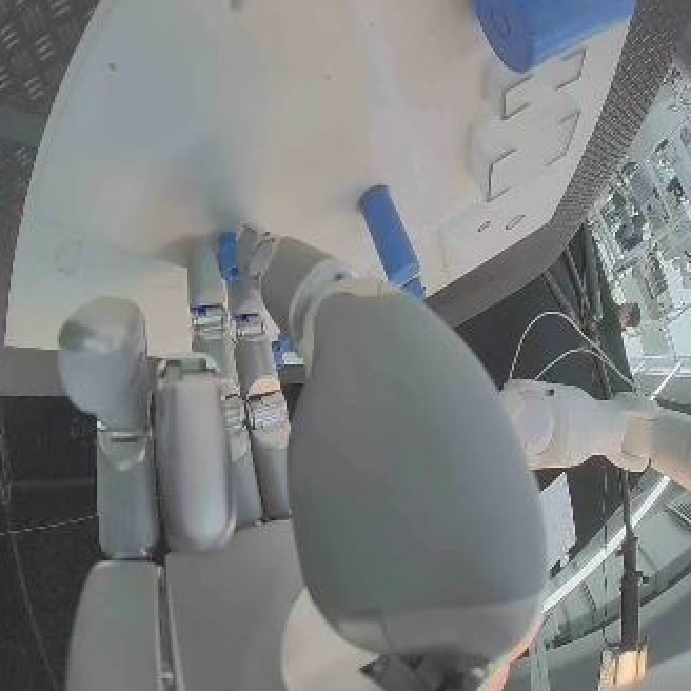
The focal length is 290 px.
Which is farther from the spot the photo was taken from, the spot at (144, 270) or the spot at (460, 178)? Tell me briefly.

The spot at (460, 178) is further.

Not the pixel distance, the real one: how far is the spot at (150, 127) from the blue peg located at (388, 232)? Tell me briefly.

The distance is about 10.1 cm.

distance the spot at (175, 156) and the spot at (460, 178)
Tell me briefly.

Roughly 16.0 cm in a straight line.

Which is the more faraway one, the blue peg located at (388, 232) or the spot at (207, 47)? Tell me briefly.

The blue peg located at (388, 232), it's more distant.

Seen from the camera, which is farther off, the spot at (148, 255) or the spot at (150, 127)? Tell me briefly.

The spot at (148, 255) is further away.

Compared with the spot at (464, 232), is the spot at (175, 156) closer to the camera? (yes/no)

Yes

